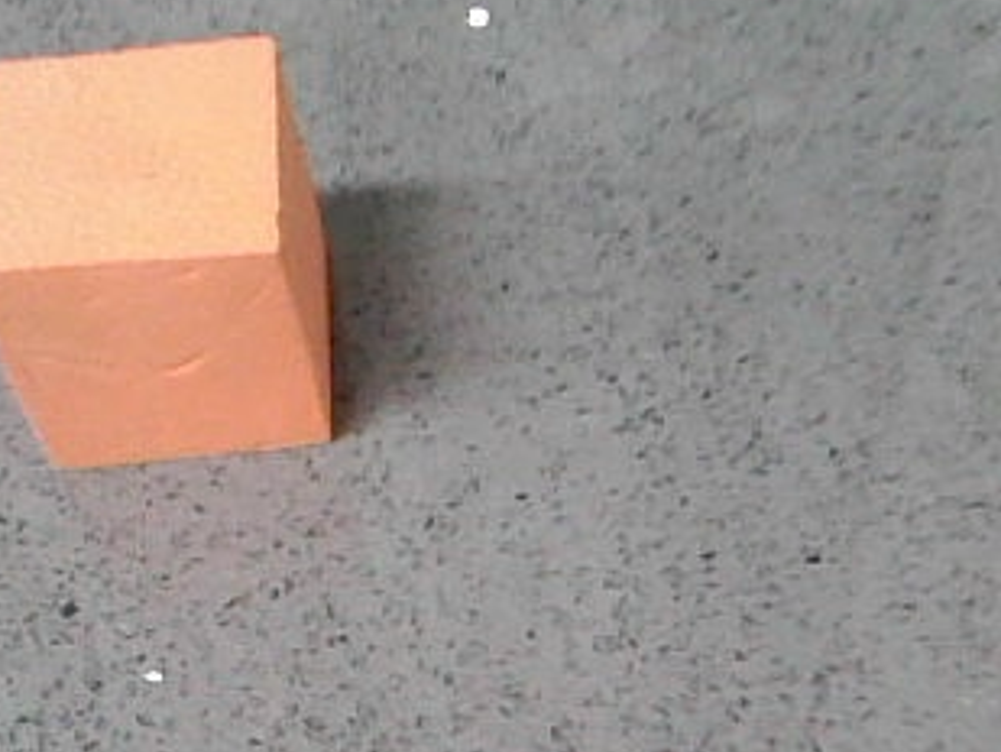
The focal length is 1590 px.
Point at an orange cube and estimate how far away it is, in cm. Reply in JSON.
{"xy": [140, 241], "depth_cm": 29.3}
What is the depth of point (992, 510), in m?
0.318
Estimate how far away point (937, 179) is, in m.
0.371
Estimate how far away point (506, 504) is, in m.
0.328
